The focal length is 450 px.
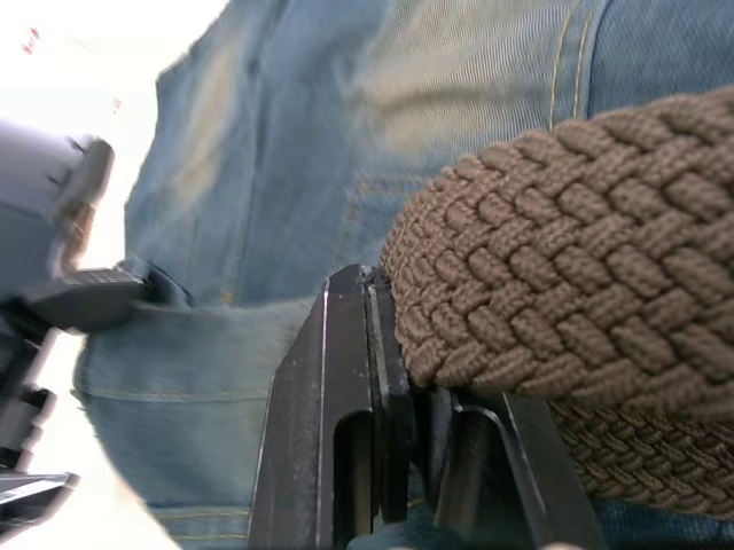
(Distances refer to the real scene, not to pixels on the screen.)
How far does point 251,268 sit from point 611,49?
0.551 feet

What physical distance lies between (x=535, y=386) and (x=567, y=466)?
0.012 metres

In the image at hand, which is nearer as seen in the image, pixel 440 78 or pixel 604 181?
pixel 604 181

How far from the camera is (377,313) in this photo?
6.8 cm

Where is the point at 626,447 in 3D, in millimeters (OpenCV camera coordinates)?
(48, 32, 81)

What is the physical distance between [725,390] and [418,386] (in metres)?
0.036

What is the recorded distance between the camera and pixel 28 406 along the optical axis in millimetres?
190

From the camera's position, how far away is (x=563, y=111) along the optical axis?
12.9 centimetres

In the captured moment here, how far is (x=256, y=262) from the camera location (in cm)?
21.9

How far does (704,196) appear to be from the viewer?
0.179 feet

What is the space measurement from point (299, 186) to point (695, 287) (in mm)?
178

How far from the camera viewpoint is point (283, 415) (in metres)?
0.060

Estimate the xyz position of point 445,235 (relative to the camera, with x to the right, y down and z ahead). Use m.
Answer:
(0.011, -0.005, 0.063)

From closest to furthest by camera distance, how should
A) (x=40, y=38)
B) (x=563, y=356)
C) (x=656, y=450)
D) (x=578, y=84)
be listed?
(x=563, y=356), (x=656, y=450), (x=578, y=84), (x=40, y=38)

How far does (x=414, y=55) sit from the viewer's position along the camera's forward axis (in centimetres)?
18.1

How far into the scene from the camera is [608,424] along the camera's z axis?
8.1 cm

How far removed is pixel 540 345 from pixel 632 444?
0.044 m

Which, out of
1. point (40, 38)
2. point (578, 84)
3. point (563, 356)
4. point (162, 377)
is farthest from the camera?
point (40, 38)

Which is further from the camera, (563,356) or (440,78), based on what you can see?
(440,78)

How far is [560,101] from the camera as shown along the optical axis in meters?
0.131

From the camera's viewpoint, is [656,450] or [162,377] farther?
[162,377]

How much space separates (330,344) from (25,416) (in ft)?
0.637

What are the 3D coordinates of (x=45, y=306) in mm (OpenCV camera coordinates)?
(-136, 15, 189)
